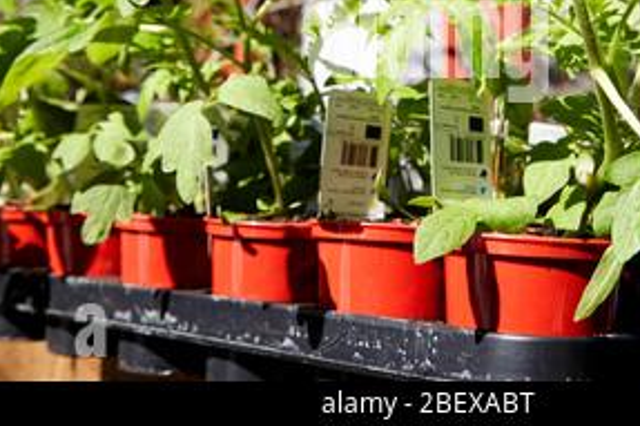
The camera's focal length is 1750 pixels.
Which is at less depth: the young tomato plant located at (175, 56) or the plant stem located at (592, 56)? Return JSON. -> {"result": "plant stem"}
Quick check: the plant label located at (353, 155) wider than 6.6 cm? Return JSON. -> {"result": false}
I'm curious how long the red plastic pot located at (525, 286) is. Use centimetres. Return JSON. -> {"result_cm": 9.2}
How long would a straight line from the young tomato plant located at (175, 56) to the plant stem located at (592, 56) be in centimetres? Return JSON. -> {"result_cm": 36.4}
